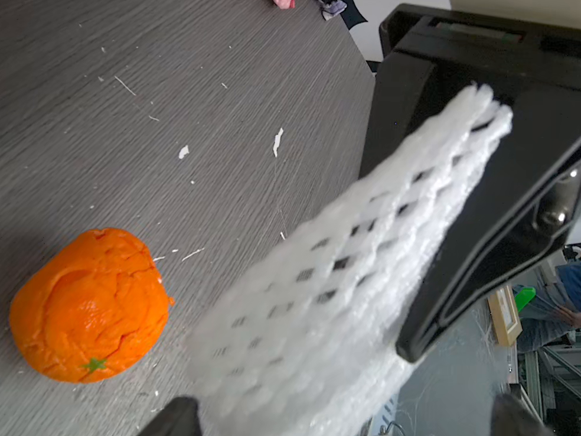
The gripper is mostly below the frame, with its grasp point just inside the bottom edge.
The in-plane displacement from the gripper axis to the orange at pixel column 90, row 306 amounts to 10.4 cm left and 2.7 cm down.
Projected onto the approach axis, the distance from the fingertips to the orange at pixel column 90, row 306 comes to 6.8 cm.
